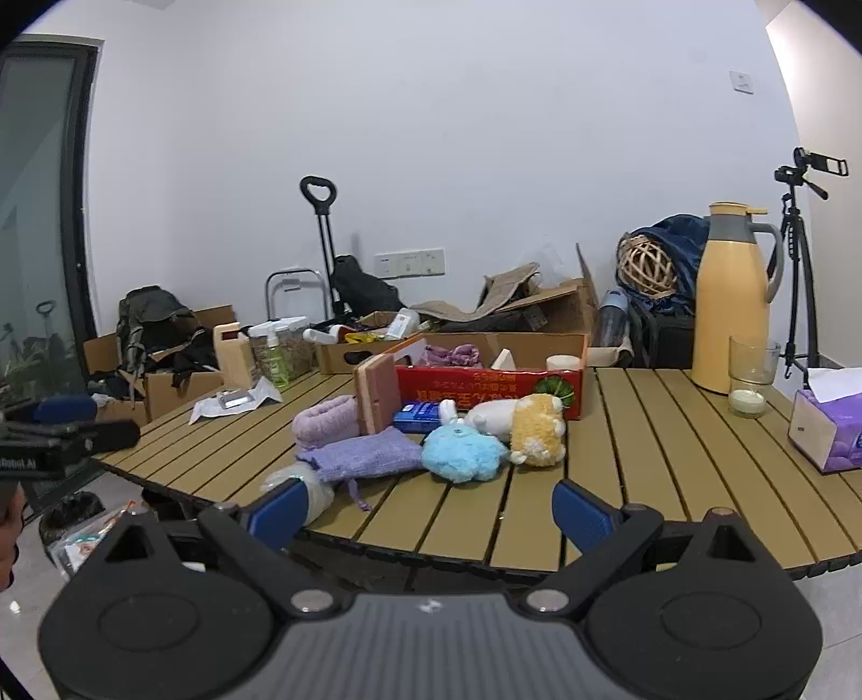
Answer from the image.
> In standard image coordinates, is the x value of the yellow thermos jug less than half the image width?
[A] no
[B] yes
A
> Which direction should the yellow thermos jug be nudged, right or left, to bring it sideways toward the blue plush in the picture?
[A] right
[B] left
B
